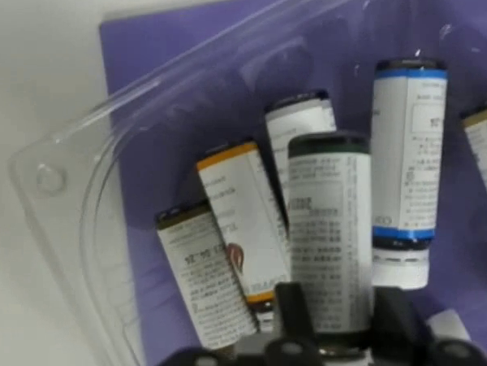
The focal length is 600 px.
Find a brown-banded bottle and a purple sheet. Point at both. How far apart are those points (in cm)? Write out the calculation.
Brown-banded bottle: pixel (207, 280), depth ≈ 22.2 cm
Purple sheet: pixel (150, 37), depth ≈ 23.8 cm
Offset across the image ≈ 9.9 cm
Depth offset = 23.8 − 22.2 = 1.6 cm
Straight-line distance = √(offset across the image² + depth offset²) = √(9.9² + 1.6²) = 10.0 cm
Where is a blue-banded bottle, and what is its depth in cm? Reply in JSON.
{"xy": [409, 157], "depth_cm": 20.0}
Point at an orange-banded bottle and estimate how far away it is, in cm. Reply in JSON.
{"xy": [243, 222], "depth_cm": 21.5}
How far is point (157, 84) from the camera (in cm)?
24.0
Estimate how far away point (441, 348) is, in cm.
12.9
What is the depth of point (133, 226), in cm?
24.9
